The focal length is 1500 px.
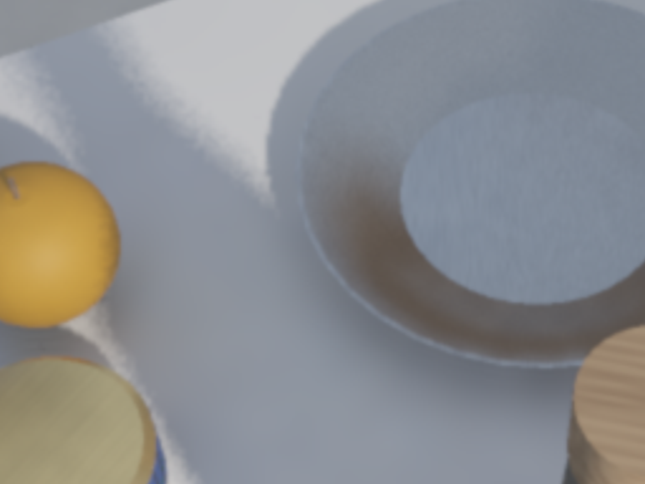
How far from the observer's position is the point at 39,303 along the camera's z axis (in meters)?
0.592

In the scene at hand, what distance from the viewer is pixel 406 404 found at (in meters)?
0.595

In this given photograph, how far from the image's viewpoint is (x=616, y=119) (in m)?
0.670

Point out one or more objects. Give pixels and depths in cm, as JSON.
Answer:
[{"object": "can", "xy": [46, 472], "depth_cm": 54.9}, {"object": "plate", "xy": [535, 177], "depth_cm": 65.4}]

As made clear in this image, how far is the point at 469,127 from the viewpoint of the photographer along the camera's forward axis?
0.673 metres
